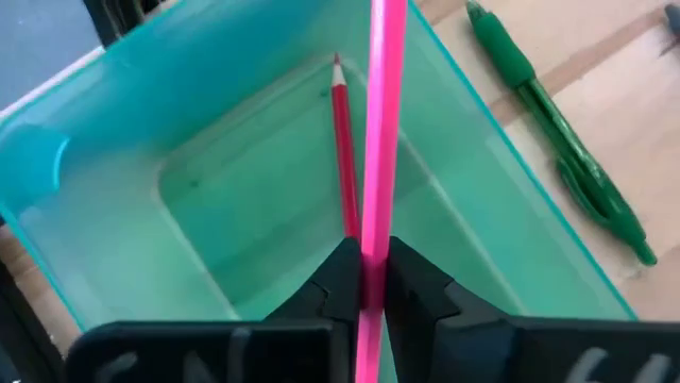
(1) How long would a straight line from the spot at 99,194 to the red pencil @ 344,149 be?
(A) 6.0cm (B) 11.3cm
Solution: (B) 11.3cm
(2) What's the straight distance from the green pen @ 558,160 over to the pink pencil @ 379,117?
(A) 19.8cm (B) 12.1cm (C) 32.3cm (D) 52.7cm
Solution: (B) 12.1cm
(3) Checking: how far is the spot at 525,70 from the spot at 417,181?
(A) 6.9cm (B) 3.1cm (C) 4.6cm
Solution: (A) 6.9cm
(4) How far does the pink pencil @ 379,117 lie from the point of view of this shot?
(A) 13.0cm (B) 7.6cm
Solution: (B) 7.6cm
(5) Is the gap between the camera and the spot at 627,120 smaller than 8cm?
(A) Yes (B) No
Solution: (B) No
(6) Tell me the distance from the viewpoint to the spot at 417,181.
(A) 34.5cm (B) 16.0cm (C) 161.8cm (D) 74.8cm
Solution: (B) 16.0cm
